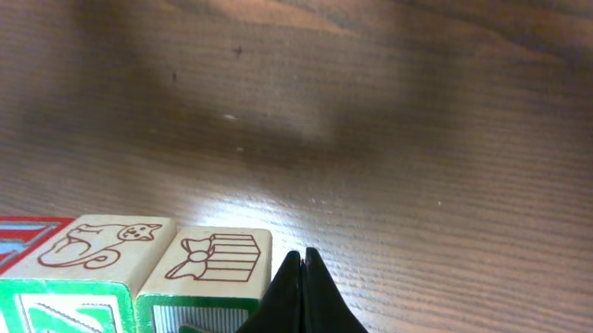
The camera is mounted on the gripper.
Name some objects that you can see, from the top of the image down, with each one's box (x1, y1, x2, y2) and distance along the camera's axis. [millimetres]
1. wooden toy block: [0, 215, 176, 333], 74 mm
2. wooden toy block: [0, 216, 74, 333], 92 mm
3. wooden toy block: [136, 227, 271, 333], 80 mm

